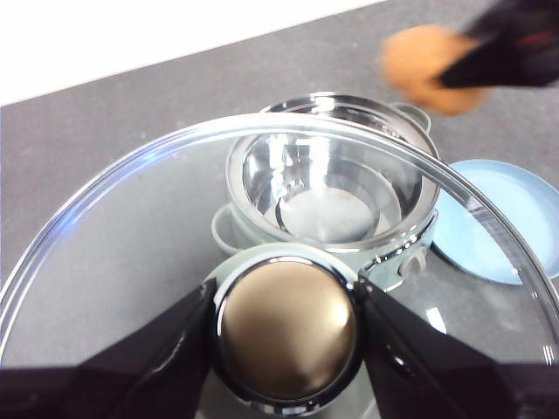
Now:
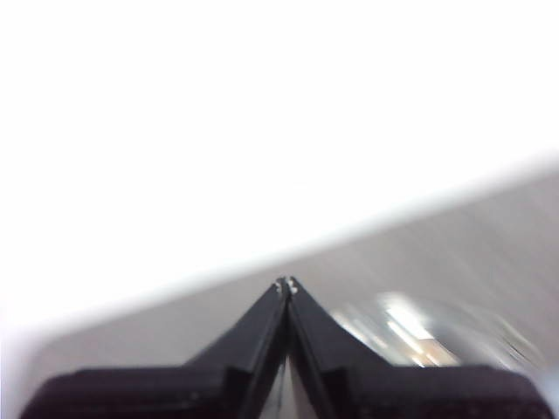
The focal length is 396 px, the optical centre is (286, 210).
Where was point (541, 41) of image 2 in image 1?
out of view
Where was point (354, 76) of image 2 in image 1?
out of view
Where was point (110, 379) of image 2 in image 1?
on the gripper
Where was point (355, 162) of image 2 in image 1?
out of view
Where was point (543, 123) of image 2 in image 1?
out of view
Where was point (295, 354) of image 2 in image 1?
on the gripper
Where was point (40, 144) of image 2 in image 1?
out of view
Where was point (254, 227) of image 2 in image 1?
[182, 25]
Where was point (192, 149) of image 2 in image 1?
out of view
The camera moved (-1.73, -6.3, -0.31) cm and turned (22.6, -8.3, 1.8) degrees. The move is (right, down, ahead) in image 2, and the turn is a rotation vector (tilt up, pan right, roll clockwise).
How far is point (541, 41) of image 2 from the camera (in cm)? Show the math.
In image 1: out of view, so can't triangulate
Depth ≈ 92.3 cm
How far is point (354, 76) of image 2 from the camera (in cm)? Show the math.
In image 1: out of view, so can't triangulate
Depth ≈ 80.9 cm
